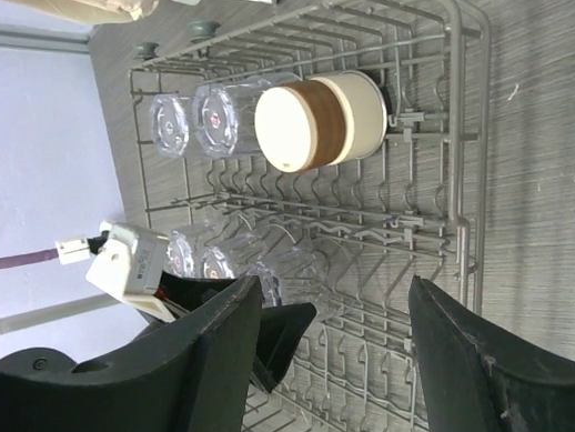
Query: Before the grasp: does the tan-brown opaque cup at (x=300, y=123) fit within a 16 centimetres grip aperture? (Y/N)
Result: Y
Query: Estimate the real-world distance between the rack at (x=392, y=217) and the tan-brown opaque cup at (x=300, y=123). I need it in cm. No need to be exact.
Result: 12 centimetres
